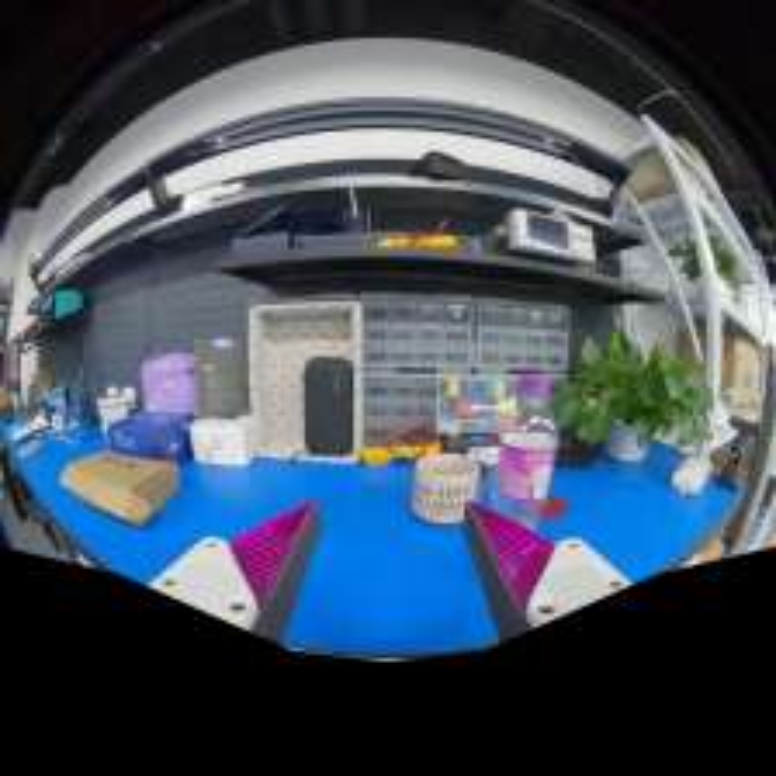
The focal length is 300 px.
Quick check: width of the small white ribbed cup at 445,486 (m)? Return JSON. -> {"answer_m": 0.089}
